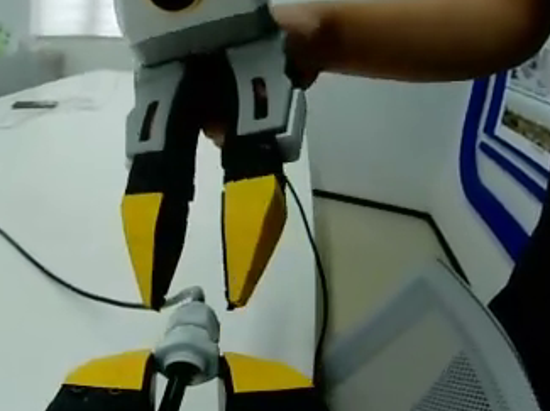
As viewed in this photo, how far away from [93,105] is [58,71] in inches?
70.39

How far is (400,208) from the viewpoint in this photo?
2.62 meters

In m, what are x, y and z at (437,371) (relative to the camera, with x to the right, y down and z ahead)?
(0.147, 0.138, 0.261)

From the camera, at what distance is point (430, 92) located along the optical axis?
2188mm

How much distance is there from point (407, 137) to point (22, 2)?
10.650 ft

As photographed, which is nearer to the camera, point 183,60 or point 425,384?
point 183,60

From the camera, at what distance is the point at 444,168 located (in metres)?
2.42

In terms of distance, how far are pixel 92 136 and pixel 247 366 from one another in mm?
901

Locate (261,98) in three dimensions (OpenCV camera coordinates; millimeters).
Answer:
(-5, -49, 161)

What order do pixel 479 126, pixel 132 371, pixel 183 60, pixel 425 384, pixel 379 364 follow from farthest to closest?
pixel 479 126
pixel 379 364
pixel 425 384
pixel 183 60
pixel 132 371

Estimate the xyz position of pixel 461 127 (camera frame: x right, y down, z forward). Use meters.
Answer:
(1.330, -0.508, 2.225)

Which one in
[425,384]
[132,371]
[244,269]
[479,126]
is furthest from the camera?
[479,126]

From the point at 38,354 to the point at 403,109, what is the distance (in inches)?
95.22

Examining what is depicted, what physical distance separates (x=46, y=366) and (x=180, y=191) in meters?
0.27

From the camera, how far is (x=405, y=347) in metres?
0.30

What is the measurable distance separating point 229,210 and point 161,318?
0.29 meters

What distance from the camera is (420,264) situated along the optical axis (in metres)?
0.32

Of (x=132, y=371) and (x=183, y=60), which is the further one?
(x=183, y=60)

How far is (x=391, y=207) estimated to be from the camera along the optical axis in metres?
2.62

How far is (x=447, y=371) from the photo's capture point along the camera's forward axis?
252 millimetres

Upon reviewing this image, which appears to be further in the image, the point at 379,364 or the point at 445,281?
the point at 379,364

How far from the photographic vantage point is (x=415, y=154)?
241.3 centimetres

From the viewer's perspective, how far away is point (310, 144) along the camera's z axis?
2456mm
